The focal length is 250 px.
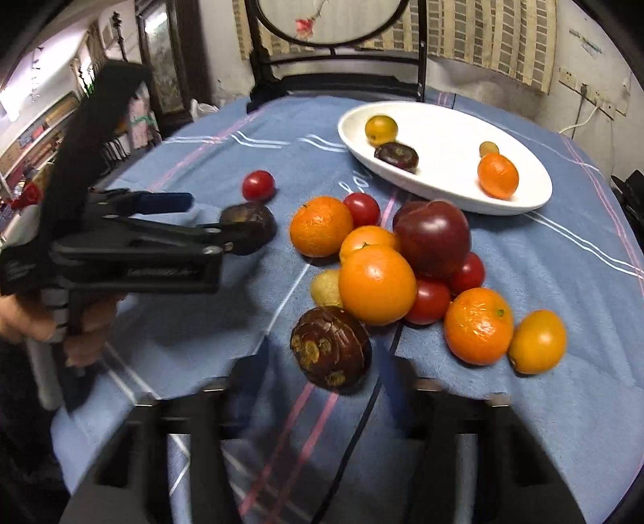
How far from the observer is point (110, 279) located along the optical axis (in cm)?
7.6

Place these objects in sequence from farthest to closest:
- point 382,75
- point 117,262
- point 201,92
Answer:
point 201,92, point 382,75, point 117,262

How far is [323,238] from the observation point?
150 millimetres

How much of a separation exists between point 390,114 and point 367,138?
95 millimetres

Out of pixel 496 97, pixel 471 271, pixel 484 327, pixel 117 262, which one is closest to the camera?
pixel 117 262

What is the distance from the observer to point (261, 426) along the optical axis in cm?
10.9

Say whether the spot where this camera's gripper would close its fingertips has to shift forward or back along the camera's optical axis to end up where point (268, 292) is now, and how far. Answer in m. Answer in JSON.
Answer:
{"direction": "forward", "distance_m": 0.030}

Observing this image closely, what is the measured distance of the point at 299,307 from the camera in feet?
0.493

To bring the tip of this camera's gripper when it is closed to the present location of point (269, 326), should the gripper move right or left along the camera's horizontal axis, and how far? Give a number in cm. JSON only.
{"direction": "left", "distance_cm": 3.4}

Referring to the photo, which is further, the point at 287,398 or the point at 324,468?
the point at 287,398

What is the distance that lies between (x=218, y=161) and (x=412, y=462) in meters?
0.359

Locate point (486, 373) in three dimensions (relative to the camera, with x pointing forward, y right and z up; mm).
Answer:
(112, 93, -57)

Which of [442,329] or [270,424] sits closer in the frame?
[270,424]

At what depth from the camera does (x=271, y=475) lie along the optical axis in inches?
3.63

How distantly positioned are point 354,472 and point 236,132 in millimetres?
439

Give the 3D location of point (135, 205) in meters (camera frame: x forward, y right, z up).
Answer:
(0.143, -0.143, 0.052)

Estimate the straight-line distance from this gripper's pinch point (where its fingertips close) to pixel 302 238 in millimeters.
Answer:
66

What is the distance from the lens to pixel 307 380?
0.123 m

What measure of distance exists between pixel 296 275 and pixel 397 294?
0.080 m

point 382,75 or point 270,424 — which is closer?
point 270,424

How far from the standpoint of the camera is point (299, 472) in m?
0.093

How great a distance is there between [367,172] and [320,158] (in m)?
0.059

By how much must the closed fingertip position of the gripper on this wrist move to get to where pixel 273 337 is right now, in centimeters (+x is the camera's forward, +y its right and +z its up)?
(1.1, -3.0, 0.0)

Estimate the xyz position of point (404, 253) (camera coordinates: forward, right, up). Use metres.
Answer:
(0.121, 0.041, 0.011)

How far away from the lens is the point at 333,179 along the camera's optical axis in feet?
0.739

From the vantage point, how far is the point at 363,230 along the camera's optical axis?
0.474 feet

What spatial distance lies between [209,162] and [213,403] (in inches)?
12.37
